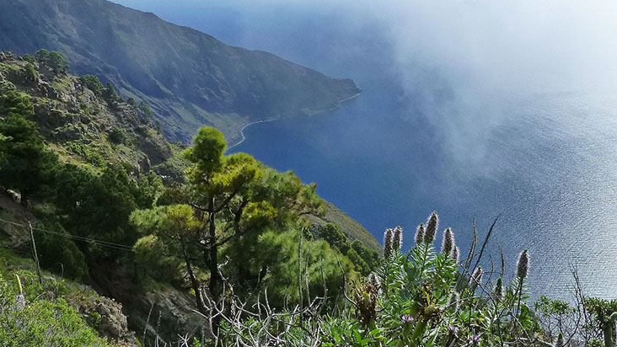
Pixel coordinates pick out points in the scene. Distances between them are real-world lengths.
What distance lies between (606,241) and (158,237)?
32775 millimetres

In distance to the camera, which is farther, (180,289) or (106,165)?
(106,165)

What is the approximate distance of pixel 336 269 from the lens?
8096mm

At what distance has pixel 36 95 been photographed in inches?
1562

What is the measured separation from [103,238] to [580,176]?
4648 cm

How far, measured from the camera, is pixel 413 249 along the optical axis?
1294mm

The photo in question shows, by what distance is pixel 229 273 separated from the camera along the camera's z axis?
971cm

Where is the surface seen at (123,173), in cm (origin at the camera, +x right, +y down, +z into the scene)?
(-669, 1, 1692)

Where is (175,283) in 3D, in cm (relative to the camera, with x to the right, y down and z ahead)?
(-372, 309, 1315)

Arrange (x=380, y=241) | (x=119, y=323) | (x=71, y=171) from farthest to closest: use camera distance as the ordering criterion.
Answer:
1. (x=380, y=241)
2. (x=71, y=171)
3. (x=119, y=323)

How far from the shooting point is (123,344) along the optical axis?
8.71 meters

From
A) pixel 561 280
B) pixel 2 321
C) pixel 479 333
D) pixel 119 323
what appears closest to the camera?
pixel 479 333

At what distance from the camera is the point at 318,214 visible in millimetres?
10078

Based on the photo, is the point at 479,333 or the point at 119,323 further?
the point at 119,323

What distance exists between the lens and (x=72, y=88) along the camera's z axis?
160ft

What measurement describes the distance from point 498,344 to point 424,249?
513 mm

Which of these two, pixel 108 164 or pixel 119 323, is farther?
pixel 108 164

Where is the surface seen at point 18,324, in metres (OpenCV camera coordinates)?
(-2.74, 1.43, 4.49)

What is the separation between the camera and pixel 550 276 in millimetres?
26802

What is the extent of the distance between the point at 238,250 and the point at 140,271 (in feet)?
17.2

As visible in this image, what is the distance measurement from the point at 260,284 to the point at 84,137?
32.5 metres

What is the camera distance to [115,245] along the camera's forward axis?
13.6 meters

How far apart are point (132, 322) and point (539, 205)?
38.2m
